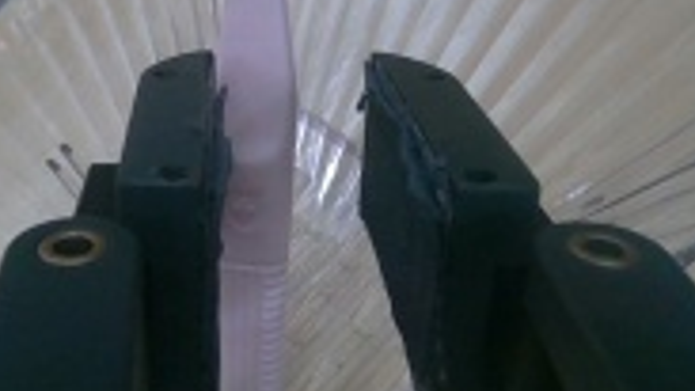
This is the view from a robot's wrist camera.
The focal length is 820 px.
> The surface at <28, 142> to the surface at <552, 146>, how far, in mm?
It comes to 125 mm.
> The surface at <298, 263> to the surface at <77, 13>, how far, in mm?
It comes to 83 mm.
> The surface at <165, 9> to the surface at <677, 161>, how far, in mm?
It comes to 129 mm.
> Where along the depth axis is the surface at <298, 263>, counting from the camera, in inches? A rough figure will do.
7 in, roughly.
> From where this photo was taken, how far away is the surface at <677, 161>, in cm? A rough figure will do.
Estimated at 21 cm.
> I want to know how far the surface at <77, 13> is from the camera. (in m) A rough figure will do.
Approximately 0.20 m.
